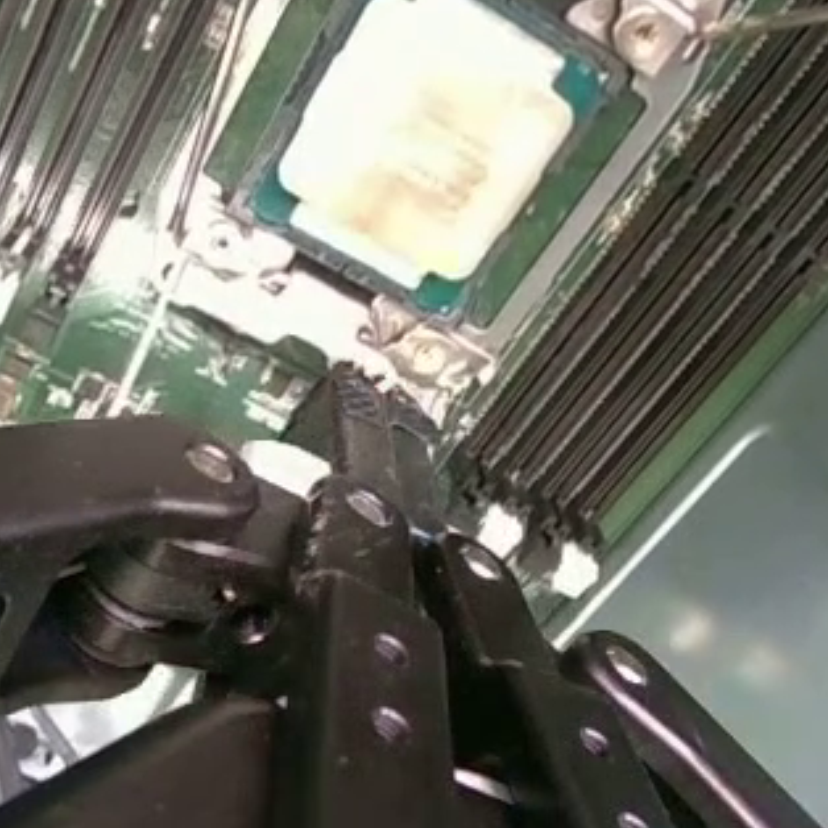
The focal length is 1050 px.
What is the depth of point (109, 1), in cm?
18.1
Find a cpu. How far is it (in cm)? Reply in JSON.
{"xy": [436, 114], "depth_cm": 18.5}
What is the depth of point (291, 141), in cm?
18.9
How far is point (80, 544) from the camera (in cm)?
9.7
